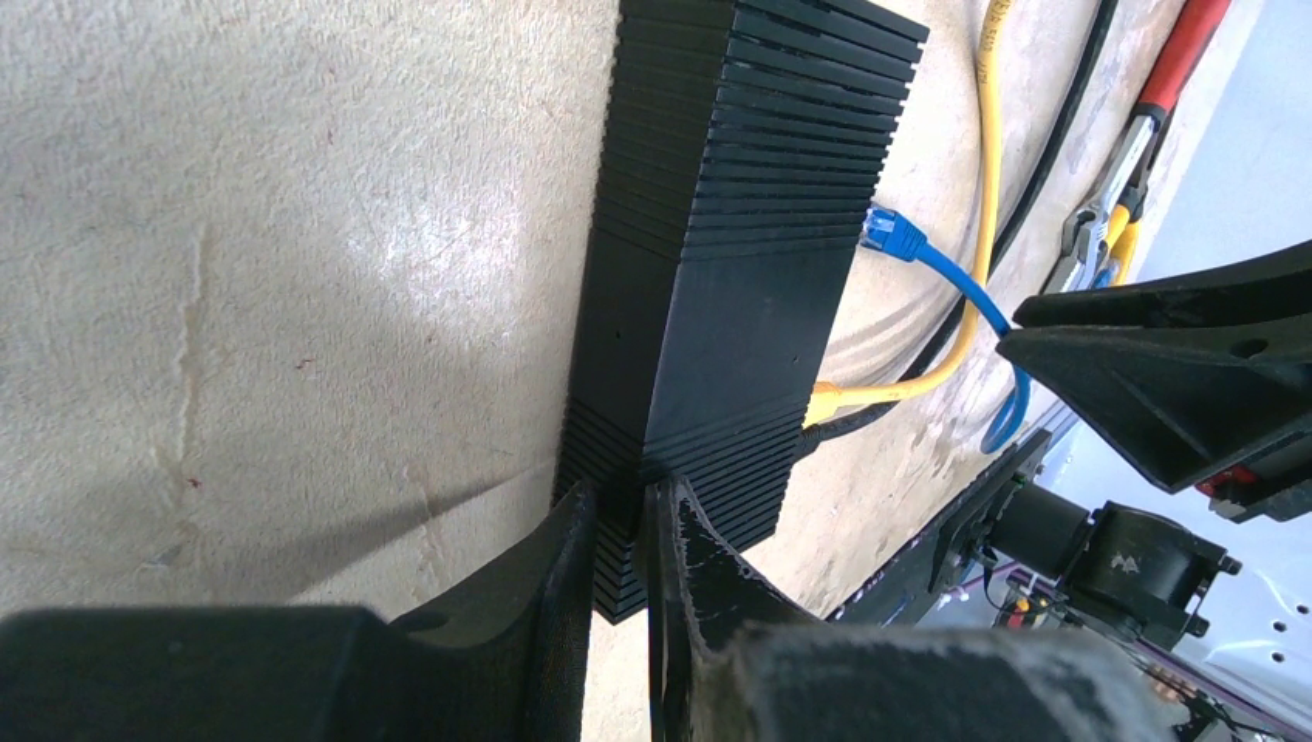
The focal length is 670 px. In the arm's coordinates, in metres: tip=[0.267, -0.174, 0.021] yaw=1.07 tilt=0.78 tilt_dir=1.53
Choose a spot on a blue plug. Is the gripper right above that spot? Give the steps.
Blue plug: at (888, 235)
Spot straight below the gripper: (630, 485)
Offset right in the picture ≈ 0.123 m
Offset up in the picture ≈ 0.027 m
Picture right, in the arm's axes = (cos(yaw), sin(yaw)) = (cos(1.07), sin(1.07)) = (0.480, 0.877)
Picture up, in the arm's axes = (-sin(yaw), cos(yaw)) = (-0.877, 0.480)
Move = offset right × picture right + offset up × picture up = 0.123 × (0.480, 0.877) + 0.027 × (-0.877, 0.480) = (0.035, 0.121) m
New position = tip + move = (0.267, -0.174) + (0.035, 0.121) = (0.302, -0.053) m
Length of the move = √(0.035² + 0.121²) = 0.126 m
Lined up (within 0.02 m)? 0.126 ≥ 0.02, so no
